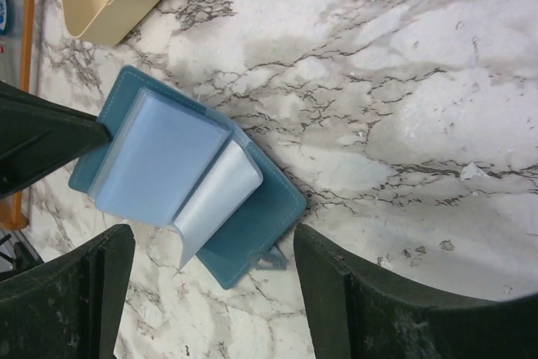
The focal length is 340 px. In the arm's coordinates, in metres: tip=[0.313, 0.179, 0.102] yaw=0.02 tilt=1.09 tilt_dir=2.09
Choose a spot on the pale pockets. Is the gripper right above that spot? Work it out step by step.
Pale pockets: at (156, 163)
Where the gripper would land: (311, 218)
Error right in the image ≈ -0.081 m
Error up in the image ≈ 0.037 m
Image right, in the arm's axes = (cos(yaw), sin(yaw)) = (cos(0.02), sin(0.02)) = (1.000, 0.020)
Image up, in the arm's axes = (-sin(yaw), cos(yaw)) = (-0.020, 1.000)
Move = error right * image right + error up * image up = -0.081 * (1.000, 0.020) + 0.037 * (-0.020, 1.000) = (-0.082, 0.035) m
Target = tip + move = (0.313, 0.179) + (-0.082, 0.035) = (0.231, 0.214) m
Distance to move = sqrt((-0.082)^2 + 0.035^2) = 0.089 m
Lined up (within 0.02 m)? 0.089 >= 0.02, so no
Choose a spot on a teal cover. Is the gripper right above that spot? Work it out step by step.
Teal cover: at (269, 209)
Where the gripper would land: (311, 218)
Error right in the image ≈ -0.028 m
Error up in the image ≈ 0.006 m
Image right, in the arm's axes = (cos(yaw), sin(yaw)) = (cos(0.02), sin(0.02)) = (1.000, 0.020)
Image up, in the arm's axes = (-sin(yaw), cos(yaw)) = (-0.020, 1.000)
Move = error right * image right + error up * image up = -0.028 * (1.000, 0.020) + 0.006 * (-0.020, 1.000) = (-0.028, 0.005) m
Target = tip + move = (0.313, 0.179) + (-0.028, 0.005) = (0.285, 0.184) m
Distance to move = sqrt((-0.028)^2 + 0.005^2) = 0.028 m
Lined up (within 0.02 m)? 0.028 >= 0.02, so no
